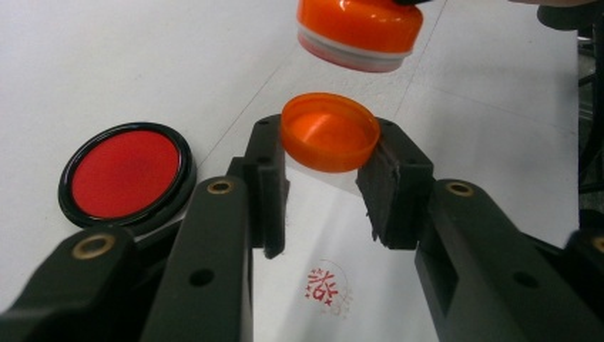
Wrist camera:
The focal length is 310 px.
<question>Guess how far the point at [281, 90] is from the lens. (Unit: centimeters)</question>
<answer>around 21.6 cm</answer>
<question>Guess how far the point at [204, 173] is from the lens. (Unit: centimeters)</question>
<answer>around 18.0 cm</answer>
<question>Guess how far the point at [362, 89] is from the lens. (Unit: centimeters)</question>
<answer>around 21.7 cm</answer>
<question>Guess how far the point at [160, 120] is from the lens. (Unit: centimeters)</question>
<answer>around 20.1 cm</answer>
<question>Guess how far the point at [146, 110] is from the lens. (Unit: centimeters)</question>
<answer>around 20.6 cm</answer>
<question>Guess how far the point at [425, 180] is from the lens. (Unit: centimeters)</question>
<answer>around 7.8 cm</answer>
